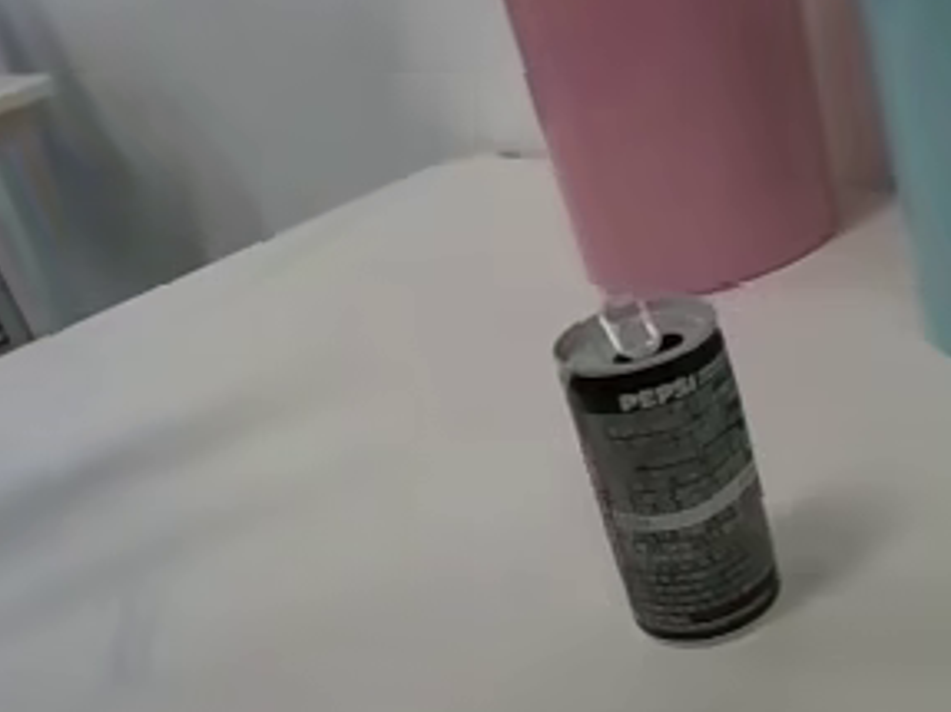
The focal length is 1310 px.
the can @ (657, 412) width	50 mm.
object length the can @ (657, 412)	109 mm.
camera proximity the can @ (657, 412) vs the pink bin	The can.
